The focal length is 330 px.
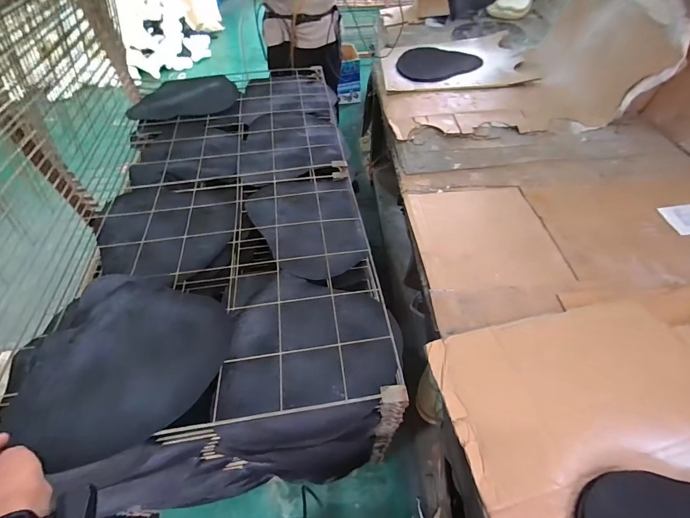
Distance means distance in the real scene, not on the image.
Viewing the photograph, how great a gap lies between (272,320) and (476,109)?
3.673ft

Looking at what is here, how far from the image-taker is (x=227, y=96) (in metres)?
1.201

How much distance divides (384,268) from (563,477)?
1199 mm

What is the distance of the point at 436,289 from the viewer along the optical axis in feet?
2.581

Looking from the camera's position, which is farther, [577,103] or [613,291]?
[577,103]

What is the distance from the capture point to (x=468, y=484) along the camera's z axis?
56.2 centimetres

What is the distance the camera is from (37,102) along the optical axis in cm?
68.4

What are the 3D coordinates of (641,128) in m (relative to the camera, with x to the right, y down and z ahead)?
(1.077, -0.474, 1.188)

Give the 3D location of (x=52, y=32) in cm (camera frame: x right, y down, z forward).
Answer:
(-67.0, -51.9, 74.8)

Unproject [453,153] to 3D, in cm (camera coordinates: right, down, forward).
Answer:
(37.1, -36.1, 112.0)

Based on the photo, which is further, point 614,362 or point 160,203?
point 160,203

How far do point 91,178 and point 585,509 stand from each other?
1302mm

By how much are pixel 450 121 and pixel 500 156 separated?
0.226m

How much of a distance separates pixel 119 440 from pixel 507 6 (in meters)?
2.342

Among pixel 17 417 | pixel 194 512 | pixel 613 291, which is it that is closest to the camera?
pixel 17 417

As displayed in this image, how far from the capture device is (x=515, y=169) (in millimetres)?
1070

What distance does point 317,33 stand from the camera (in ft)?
4.397

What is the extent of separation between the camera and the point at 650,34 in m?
1.137

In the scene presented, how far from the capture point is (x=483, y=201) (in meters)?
0.987

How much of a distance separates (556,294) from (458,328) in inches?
9.83

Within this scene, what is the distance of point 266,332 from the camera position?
606mm

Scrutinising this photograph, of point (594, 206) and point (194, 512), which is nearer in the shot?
point (594, 206)

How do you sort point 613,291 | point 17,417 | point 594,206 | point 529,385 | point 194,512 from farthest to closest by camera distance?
point 194,512
point 594,206
point 613,291
point 529,385
point 17,417
